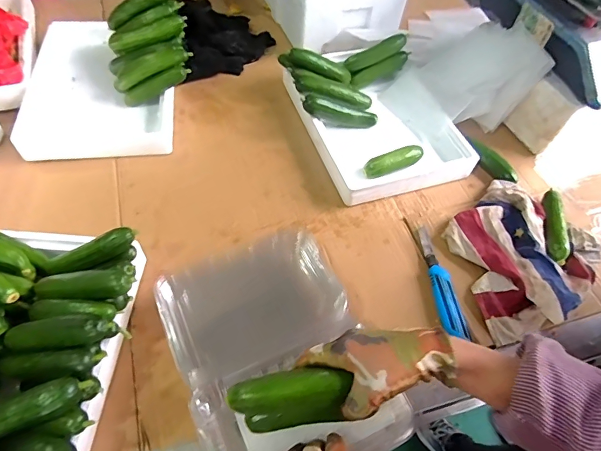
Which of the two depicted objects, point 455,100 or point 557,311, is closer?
point 557,311

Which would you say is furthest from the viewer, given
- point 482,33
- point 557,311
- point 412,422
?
point 482,33

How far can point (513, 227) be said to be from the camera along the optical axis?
0.655 metres

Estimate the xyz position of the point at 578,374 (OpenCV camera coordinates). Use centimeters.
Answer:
(22.3, 12.0, 33.1)

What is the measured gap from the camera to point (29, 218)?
0.629m

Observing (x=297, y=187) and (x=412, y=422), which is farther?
(x=297, y=187)

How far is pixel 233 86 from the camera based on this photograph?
0.864 m

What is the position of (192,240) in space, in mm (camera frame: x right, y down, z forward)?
(-168, 24, 638)

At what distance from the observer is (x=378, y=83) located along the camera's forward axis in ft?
2.886

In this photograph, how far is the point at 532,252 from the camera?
2.083 feet

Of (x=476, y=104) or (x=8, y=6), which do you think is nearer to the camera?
(x=476, y=104)

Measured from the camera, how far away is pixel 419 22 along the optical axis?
3.517ft

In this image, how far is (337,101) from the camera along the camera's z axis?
779 millimetres

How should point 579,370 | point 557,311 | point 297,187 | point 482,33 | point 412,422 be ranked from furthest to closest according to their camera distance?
point 482,33 → point 297,187 → point 557,311 → point 412,422 → point 579,370

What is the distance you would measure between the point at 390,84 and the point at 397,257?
39.1cm

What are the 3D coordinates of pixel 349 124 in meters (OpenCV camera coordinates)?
(0.092, -0.189, 0.772)

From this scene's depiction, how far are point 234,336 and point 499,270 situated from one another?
1.324 feet

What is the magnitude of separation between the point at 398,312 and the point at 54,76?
2.514 ft

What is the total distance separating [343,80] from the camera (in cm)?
82.3

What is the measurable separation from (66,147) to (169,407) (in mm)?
481

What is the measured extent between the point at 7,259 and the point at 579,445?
612 millimetres

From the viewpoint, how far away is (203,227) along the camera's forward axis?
2.143 feet

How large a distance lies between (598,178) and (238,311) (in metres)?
0.714
